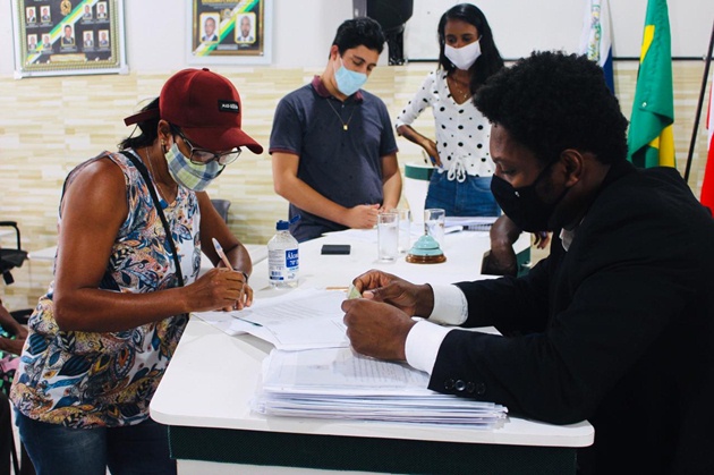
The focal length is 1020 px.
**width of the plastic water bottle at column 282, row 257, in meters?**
0.070

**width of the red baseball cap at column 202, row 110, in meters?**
0.147

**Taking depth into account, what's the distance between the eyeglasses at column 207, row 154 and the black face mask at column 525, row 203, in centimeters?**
72.2

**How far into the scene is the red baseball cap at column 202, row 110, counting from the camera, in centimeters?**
215.9

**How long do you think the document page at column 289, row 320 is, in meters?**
0.298

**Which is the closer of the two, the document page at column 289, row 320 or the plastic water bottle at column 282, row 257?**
document page

